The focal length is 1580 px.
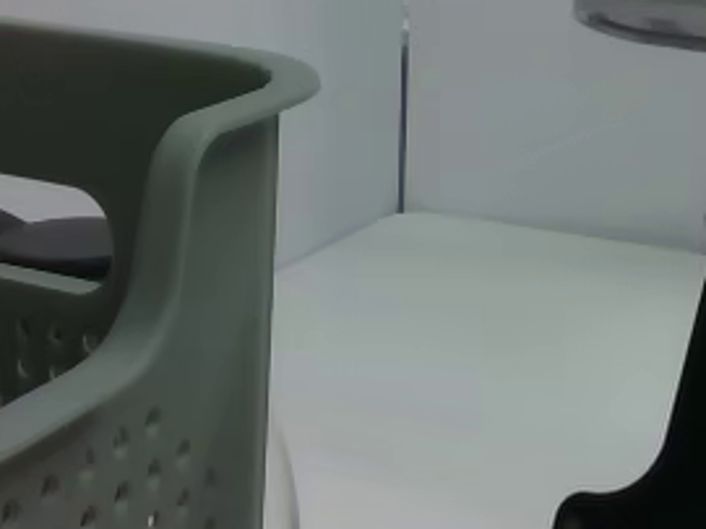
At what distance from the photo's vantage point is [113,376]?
0.262 metres

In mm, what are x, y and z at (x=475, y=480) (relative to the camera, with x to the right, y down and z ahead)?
(44, 78, 575)

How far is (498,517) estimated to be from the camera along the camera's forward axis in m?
0.549

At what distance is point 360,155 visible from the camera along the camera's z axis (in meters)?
0.887

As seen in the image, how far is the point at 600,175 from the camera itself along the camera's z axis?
88.3 cm

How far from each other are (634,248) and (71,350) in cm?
51.9

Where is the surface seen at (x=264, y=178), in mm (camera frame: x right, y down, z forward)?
(-17, -17, 309)

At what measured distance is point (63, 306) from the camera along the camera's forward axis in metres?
0.388

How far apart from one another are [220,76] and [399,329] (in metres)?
0.394

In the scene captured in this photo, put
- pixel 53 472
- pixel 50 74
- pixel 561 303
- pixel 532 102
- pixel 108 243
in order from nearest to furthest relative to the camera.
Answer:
1. pixel 53 472
2. pixel 50 74
3. pixel 108 243
4. pixel 561 303
5. pixel 532 102

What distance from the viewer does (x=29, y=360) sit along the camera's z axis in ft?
1.298

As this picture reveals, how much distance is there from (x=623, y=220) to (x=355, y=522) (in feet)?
1.268

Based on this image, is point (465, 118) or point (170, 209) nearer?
point (170, 209)

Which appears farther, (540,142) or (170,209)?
(540,142)

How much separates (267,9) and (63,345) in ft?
1.369

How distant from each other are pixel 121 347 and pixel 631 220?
25.35 inches

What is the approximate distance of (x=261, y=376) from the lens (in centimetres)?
32.7

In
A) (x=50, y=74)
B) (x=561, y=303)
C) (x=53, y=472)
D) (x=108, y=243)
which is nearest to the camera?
(x=53, y=472)

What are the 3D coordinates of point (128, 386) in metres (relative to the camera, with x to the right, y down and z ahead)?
(-0.036, 0.020, 0.263)

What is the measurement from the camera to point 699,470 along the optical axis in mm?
322

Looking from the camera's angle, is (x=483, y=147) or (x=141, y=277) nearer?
(x=141, y=277)

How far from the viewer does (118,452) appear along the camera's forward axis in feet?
0.917

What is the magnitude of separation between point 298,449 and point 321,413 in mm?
35
